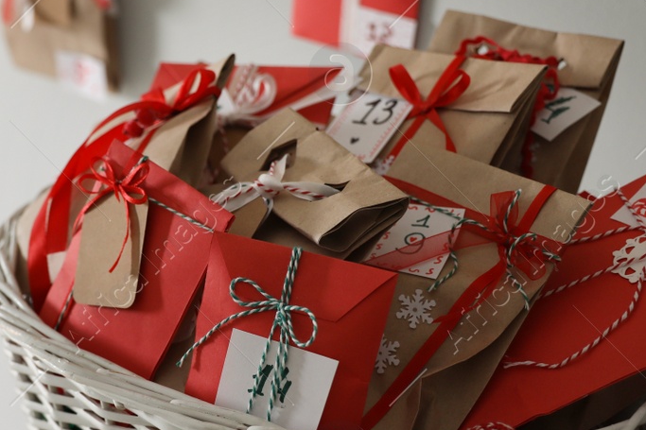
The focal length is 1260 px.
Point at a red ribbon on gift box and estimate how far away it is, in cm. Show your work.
Location: (507, 267)
Edges: (371, 427), (541, 189)
Size in the image = sqrt((541 - 371)^2 + (427 - 189)^2) = 292 px
Physical size: about 16.1 cm
Depth = focal length * physical size / size in the image = 1260 * 16.1 / 292 = 69.5 cm
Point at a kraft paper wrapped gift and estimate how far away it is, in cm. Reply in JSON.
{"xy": [459, 287], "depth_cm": 69.7}
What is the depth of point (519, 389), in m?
0.682
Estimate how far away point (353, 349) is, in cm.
66.0
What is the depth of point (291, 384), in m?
0.667
